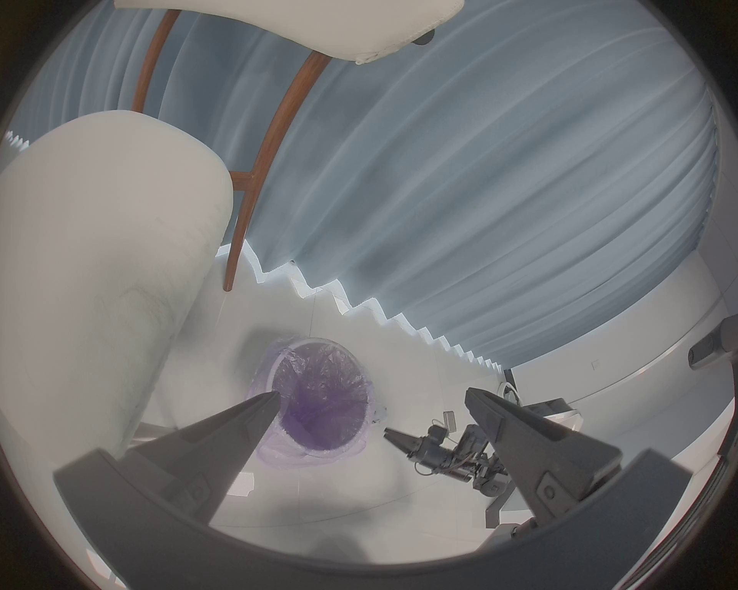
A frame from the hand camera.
sensor-to-surface at (x=295, y=150) distance (m): 0.422
sensor-to-surface at (x=492, y=339) distance (m): 1.232
sensor-to-surface at (x=300, y=228) distance (m): 0.583
